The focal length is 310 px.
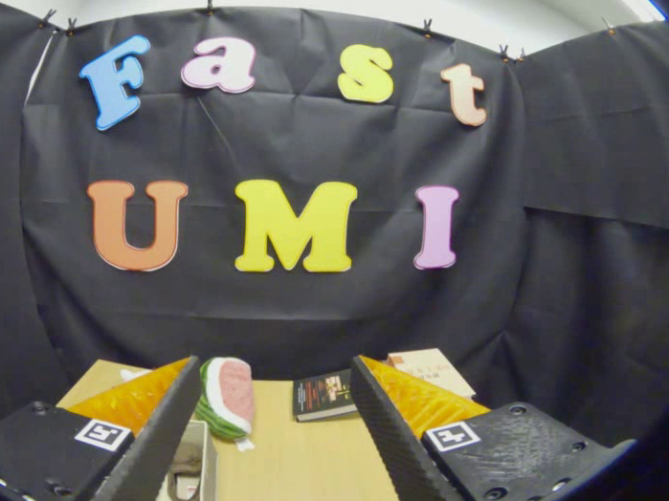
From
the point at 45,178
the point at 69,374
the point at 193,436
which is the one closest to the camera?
the point at 193,436

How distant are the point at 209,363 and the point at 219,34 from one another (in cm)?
113.5

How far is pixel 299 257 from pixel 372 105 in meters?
0.593

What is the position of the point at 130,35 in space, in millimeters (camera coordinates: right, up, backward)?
(-666, 845, -616)

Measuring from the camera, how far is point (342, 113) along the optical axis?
0.850 meters

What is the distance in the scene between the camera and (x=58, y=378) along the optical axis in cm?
71.1

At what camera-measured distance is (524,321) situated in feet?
3.330

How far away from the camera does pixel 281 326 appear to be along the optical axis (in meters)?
0.936

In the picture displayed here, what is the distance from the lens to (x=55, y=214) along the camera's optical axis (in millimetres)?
685

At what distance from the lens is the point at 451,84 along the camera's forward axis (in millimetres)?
898

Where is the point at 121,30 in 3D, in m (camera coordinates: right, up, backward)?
(-0.713, 0.888, -0.593)

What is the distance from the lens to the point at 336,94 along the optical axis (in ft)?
2.753

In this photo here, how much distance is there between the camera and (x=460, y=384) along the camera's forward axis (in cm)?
66.4

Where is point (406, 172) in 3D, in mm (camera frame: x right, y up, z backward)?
(232, 275, -929)

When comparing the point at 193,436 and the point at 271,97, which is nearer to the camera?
the point at 193,436

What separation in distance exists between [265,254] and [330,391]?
484 millimetres

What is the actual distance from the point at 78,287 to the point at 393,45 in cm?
144.1

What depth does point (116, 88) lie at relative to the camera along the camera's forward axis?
0.664m

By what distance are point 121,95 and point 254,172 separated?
551 millimetres

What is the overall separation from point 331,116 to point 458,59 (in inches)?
24.70

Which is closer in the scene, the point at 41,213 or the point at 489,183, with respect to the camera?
the point at 41,213

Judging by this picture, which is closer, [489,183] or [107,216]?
[107,216]

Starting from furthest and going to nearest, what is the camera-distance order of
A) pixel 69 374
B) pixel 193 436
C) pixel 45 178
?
pixel 69 374 > pixel 45 178 > pixel 193 436
